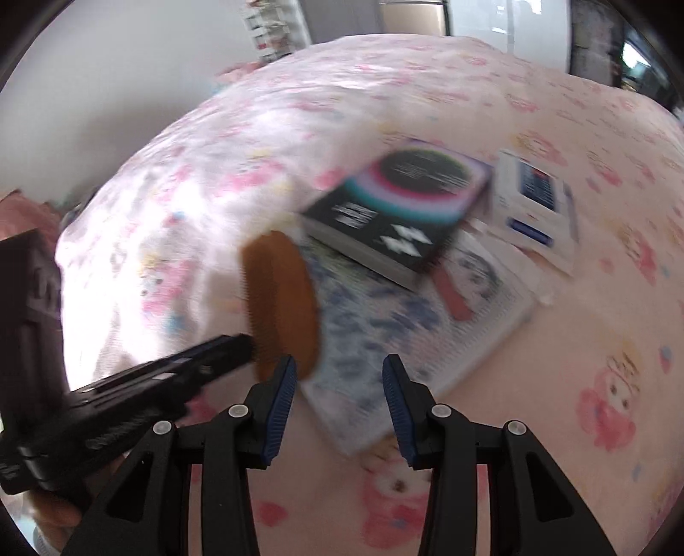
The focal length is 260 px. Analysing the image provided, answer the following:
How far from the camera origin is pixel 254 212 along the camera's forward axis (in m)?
0.24

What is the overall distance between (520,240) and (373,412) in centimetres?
18.3

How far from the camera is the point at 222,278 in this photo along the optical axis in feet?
0.69

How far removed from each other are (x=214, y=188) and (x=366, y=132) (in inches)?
8.03

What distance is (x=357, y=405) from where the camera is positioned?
0.464 ft

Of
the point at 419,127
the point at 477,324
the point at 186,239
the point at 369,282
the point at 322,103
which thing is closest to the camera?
the point at 477,324

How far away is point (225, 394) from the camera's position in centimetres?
15.2

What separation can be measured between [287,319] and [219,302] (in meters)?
0.08

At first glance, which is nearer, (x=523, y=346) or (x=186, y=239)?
(x=523, y=346)

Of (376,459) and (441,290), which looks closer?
(376,459)

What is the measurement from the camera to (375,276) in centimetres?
18.3

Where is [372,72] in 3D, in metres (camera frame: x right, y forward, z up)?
(0.087, 0.489, 0.552)

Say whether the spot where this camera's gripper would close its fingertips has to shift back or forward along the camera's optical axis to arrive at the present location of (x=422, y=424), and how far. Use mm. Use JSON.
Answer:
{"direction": "back", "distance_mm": 60}

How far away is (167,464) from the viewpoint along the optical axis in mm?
48

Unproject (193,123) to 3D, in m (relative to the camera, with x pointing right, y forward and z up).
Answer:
(-0.422, 0.566, 0.493)

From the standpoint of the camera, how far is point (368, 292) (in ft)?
0.58

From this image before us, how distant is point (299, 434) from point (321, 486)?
0.117 feet

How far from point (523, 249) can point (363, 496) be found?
0.22m

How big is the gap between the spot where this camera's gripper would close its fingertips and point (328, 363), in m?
0.03

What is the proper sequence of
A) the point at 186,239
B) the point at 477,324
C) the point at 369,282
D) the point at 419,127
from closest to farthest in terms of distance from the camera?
1. the point at 477,324
2. the point at 369,282
3. the point at 186,239
4. the point at 419,127

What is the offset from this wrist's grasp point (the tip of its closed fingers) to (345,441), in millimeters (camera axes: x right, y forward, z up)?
(3, 3, -47)

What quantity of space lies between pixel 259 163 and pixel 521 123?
1.348 ft

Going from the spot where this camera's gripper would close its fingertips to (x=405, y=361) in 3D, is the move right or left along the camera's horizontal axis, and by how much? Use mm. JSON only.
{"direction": "right", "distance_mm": 39}

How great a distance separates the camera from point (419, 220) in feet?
0.59

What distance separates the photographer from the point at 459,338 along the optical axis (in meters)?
0.15

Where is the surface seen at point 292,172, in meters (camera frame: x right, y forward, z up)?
(-0.050, 0.264, 0.131)

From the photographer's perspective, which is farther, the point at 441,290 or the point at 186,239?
the point at 186,239
